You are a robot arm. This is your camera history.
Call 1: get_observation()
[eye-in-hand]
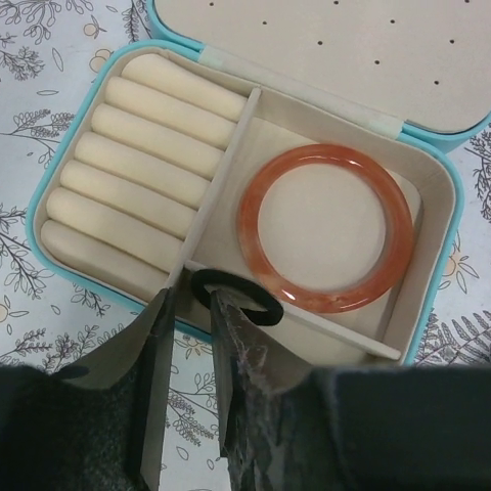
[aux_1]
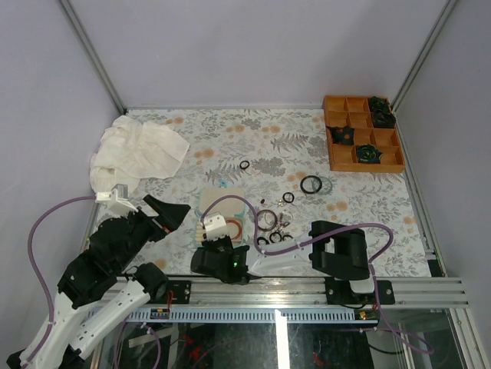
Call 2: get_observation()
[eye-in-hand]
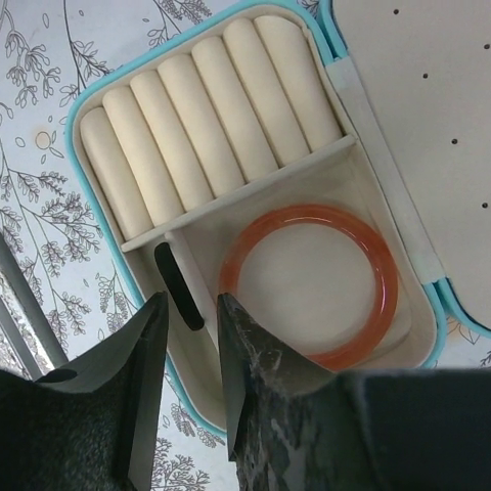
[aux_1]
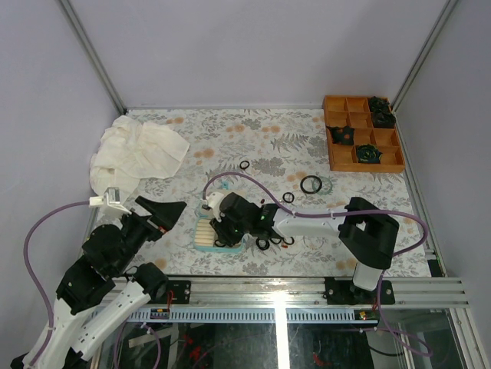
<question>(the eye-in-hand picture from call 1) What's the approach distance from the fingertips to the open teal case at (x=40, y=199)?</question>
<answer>~3.5 centimeters</answer>
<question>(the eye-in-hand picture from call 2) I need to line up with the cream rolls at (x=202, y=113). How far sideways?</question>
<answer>right 0.3 centimeters</answer>
